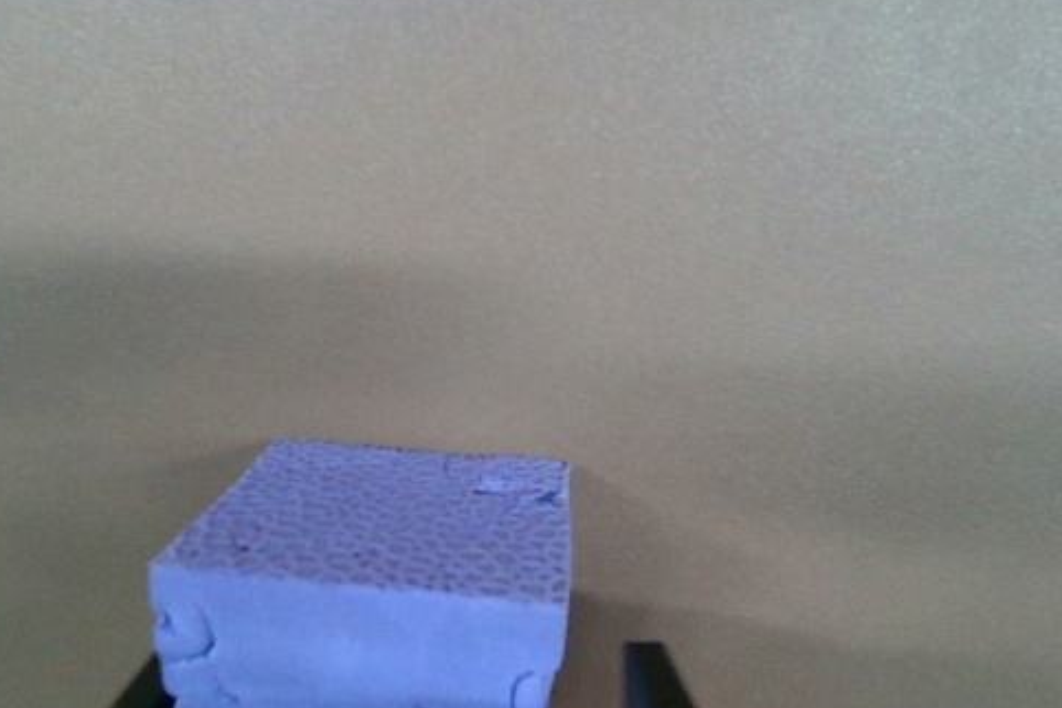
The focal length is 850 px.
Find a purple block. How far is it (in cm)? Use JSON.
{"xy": [363, 607], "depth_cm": 11.9}
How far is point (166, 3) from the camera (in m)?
0.163
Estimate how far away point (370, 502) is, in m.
0.149
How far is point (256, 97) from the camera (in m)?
0.165
